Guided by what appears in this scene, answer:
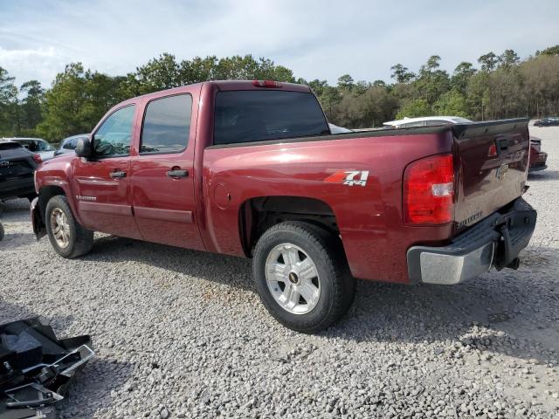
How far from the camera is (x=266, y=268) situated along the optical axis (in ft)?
10.7

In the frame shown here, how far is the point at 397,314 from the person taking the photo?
11.2 feet

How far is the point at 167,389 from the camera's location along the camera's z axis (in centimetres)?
264

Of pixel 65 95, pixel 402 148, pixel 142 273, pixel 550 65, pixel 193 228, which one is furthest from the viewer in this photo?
pixel 550 65

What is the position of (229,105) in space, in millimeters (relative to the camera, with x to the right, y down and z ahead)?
(-454, -944, 3803)

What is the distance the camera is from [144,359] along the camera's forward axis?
3.00 meters

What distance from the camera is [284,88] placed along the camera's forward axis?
4.42 meters

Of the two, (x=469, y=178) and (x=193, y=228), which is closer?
(x=469, y=178)

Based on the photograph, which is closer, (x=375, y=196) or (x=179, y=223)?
(x=375, y=196)

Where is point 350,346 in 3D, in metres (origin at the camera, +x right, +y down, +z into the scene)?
(0.51, 0.98, 2.99)

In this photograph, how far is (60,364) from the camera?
8.85ft

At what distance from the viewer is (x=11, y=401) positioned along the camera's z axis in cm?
234

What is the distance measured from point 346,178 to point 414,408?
54.2 inches

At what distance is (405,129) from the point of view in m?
2.53

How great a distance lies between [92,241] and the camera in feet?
18.0

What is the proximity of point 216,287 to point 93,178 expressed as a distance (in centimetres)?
192

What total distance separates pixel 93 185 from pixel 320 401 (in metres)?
3.56

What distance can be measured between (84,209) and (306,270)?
3116 millimetres

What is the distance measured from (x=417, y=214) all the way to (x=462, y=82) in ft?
286

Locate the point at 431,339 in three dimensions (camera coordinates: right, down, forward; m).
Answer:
(1.09, 0.93, 3.02)

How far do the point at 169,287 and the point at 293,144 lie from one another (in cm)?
220

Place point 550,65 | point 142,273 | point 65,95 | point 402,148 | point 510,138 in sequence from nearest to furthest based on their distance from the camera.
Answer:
1. point 402,148
2. point 510,138
3. point 142,273
4. point 65,95
5. point 550,65

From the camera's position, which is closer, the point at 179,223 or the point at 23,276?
the point at 179,223
